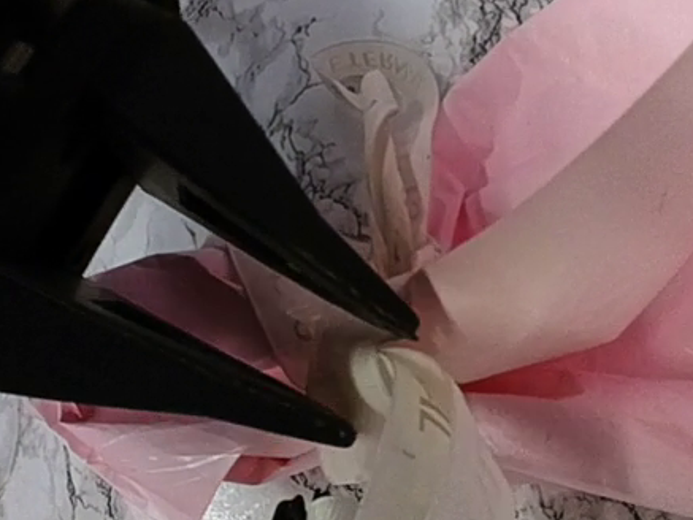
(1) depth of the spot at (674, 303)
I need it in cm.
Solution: 16.5 cm.
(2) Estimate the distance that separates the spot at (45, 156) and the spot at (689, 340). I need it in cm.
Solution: 18.8 cm.
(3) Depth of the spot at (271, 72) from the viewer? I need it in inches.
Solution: 11.0 in.
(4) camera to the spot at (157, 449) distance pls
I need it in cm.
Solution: 12.3 cm.
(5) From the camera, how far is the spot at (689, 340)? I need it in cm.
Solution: 16.0 cm.
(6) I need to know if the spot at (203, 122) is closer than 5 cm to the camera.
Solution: No.
